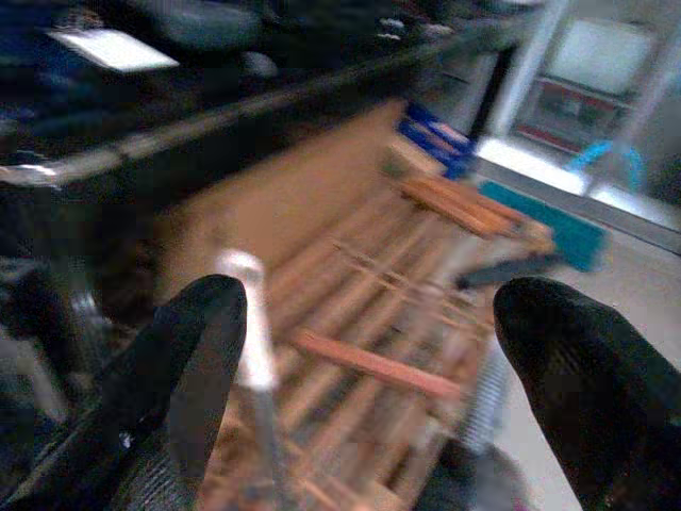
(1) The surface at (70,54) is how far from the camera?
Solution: 14 inches.
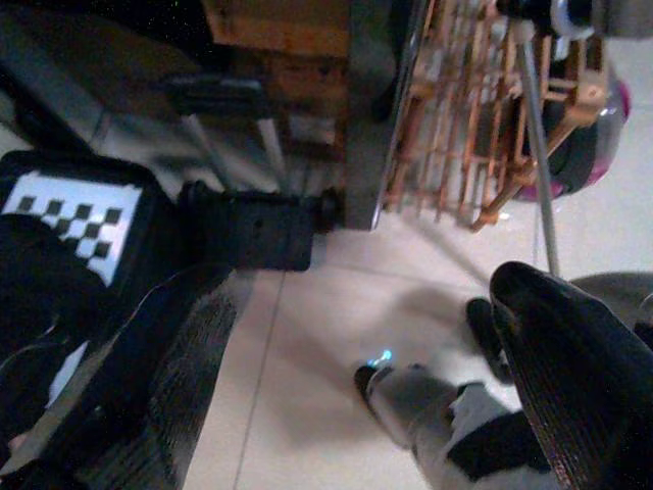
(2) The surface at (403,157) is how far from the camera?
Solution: 28 inches.
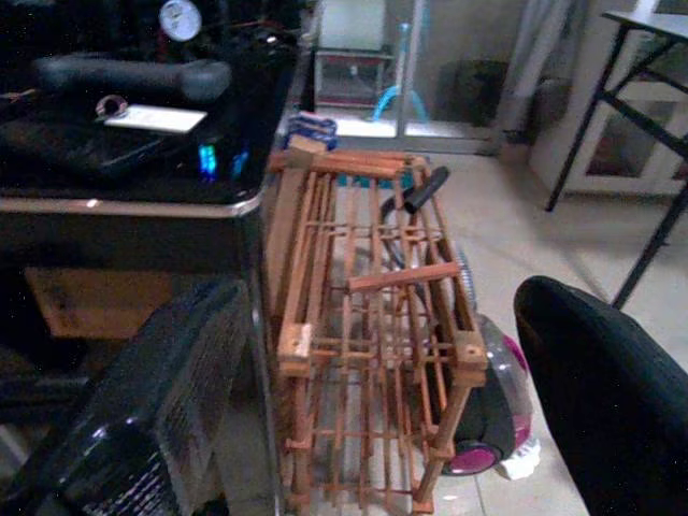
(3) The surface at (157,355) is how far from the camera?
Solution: 3 inches.
